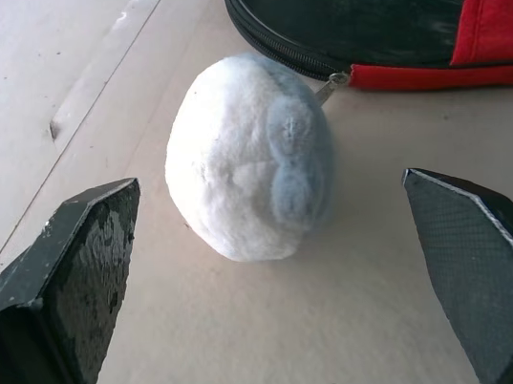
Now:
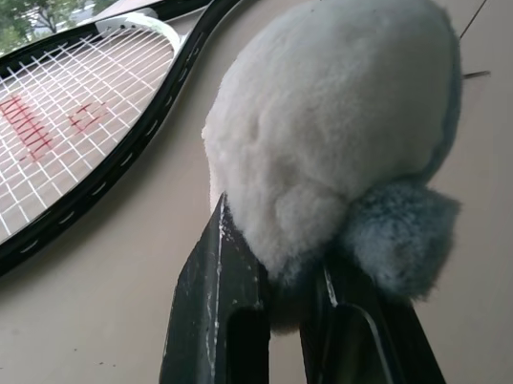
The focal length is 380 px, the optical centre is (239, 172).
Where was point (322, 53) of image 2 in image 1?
moved
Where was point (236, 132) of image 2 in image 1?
moved
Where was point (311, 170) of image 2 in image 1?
moved
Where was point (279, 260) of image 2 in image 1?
moved
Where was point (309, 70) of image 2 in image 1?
moved
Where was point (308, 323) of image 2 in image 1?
on the gripper
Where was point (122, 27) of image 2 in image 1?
out of view
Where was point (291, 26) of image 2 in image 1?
moved
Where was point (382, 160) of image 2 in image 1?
moved
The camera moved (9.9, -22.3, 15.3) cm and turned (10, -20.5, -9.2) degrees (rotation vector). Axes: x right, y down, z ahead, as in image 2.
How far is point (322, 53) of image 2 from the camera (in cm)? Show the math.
In image 1: it moved, so can't triangulate
Depth ≈ 6.7 cm
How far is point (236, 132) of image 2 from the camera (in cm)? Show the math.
In image 1: it moved, so can't triangulate
Depth ≈ 6.8 cm
